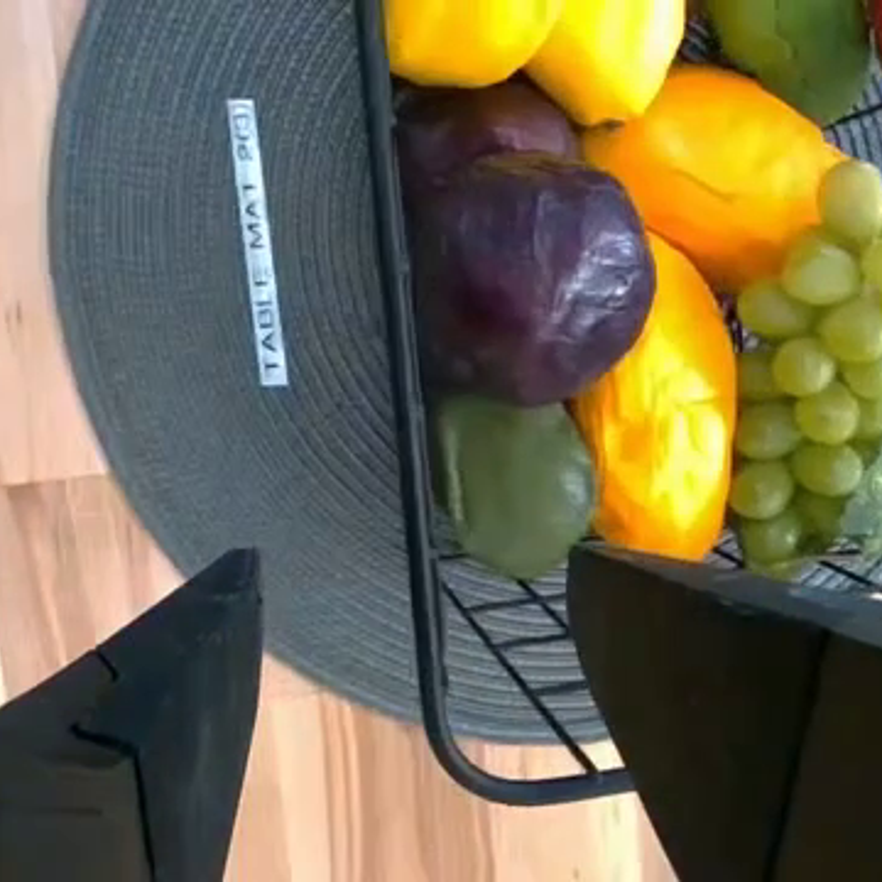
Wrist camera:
### If we keep only the pixel columns to the left of the orange mango @ (733, 170)'s center, is the dull green fruit @ (513, 478)'s center kept?
Yes.

### After swapping the purple plum @ (542, 270) with the orange mango @ (733, 170), is the orange mango @ (733, 170) on the left or right side of the purple plum @ (542, 270), as seen by the camera?
Left.

### If the robot must leave behind whichever item appears nearer the bottom of the photo, which of the purple plum @ (542, 270) or the dull green fruit @ (513, 478) does it take?
The purple plum.

### If the dull green fruit @ (513, 478) is the target, is a leftward correction in the camera view the wrong move?
Yes.

